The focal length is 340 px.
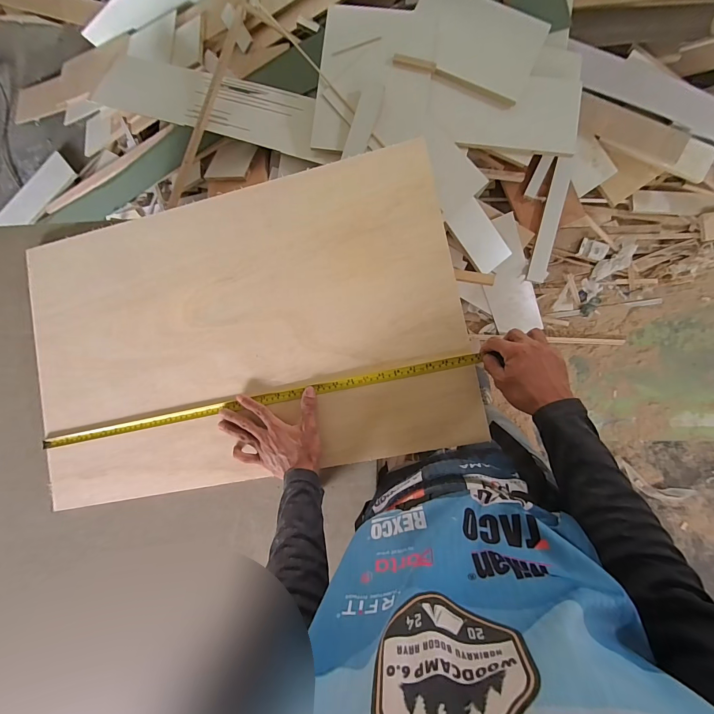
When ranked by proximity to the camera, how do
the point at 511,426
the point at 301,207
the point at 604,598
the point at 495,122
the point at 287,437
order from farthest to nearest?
1. the point at 495,122
2. the point at 511,426
3. the point at 301,207
4. the point at 287,437
5. the point at 604,598

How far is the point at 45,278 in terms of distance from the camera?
632 mm

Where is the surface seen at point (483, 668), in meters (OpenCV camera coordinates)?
(0.084, 0.206, 0.224)

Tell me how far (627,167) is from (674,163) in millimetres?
118

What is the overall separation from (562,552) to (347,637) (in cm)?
21.6

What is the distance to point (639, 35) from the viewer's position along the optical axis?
109.0 cm

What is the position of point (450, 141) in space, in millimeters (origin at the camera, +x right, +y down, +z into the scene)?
(261, -599, 939)

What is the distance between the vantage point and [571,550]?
1.058 feet

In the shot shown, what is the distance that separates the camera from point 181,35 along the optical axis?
1187 mm

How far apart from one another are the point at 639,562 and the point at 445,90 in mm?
1152

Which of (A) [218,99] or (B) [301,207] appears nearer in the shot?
(B) [301,207]

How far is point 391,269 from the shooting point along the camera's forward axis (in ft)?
1.81

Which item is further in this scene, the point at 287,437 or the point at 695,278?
the point at 695,278

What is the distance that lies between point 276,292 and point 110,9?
1.52 meters

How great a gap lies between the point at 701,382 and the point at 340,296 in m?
1.38

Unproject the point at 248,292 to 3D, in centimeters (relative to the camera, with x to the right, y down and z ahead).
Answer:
(-18.7, -11.1, 58.5)

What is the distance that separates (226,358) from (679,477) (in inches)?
58.23

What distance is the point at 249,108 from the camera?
1.04m

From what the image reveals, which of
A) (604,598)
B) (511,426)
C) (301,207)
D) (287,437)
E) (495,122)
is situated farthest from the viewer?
(495,122)

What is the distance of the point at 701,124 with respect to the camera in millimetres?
1102

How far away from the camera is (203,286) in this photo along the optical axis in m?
0.59

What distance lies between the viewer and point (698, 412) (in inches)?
45.73
